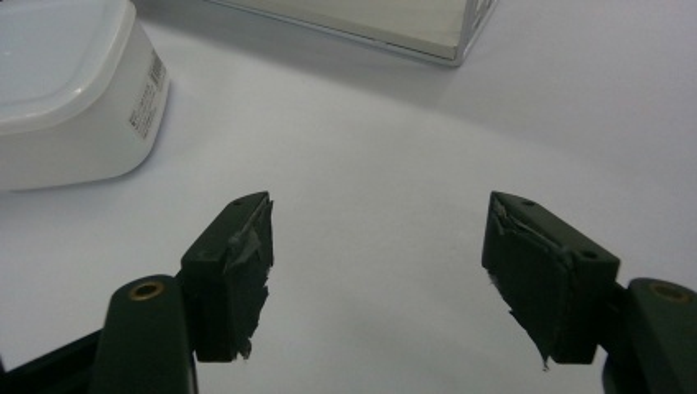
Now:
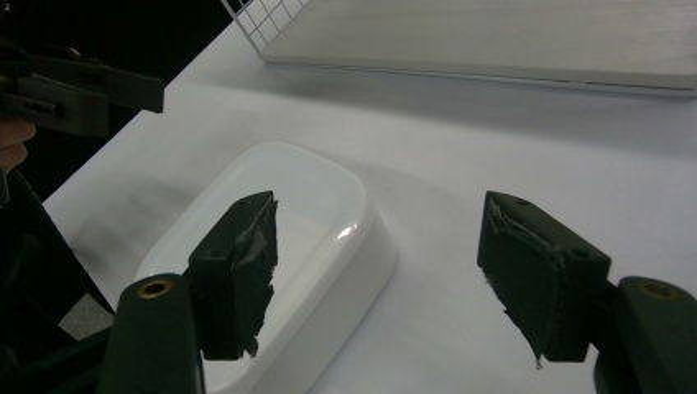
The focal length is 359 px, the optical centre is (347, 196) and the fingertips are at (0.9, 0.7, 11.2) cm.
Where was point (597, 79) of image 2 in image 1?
[393, 40]
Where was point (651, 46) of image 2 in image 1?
[432, 20]
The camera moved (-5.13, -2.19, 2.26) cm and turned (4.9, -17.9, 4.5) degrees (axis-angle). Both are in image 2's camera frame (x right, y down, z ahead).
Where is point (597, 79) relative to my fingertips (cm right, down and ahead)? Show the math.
In image 1: (393, 40)
Lens distortion: small
Corrected for the turn = (393, 40) rotated by (-4.9, 17.9, -4.5) degrees = (499, 56)
Shift in x = 499 − 597 = -98 px
Pixels from centre = 499 − 347 = 152 px
Depth = (focal length × move right − pixels from centre × move ahead) ÷ shift = (359 × (-5.13) − 152 × 2.26) ÷ (-98) = (-1841.67 − 343.52) ÷ (-98) = -2185.19 ÷ (-98) = 22.3 cm
Right of the camera ≈ 15.7 cm
Down from the camera ≈ -7.3 cm
Offset = (right, down, depth) − fingertips = (15.7, -7.3, 22.3) − (0.9, 0.7, 11.2) = (14.8, -8.0, 11.1) cm
Between the fingers? no
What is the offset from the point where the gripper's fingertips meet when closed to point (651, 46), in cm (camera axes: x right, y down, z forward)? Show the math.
In image 1: (432, 20)
Lens distortion: small
Corrected for the turn = (432, 20) rotated by (-4.9, 17.9, -4.5) degrees = (543, 26)
Shift in x = 543 − 651 = -108 px
Pixels from centre = 543 − 347 = 196 px
Depth = (focal length × move right − pixels from centre × move ahead) ÷ shift = (359 × (-5.13) − 196 × 2.26) ÷ (-108) = (-1841.67 − 442.96) ÷ (-108) = -2284.63 ÷ (-108) = 21.2 cm
Right of the camera ≈ 18.2 cm
Down from the camera ≈ -8.9 cm
Offset = (right, down, depth) − fingertips = (18.2, -8.9, 21.2) − (0.9, 0.7, 11.2) = (17.3, -9.6, 10.0) cm
Between the fingers? no
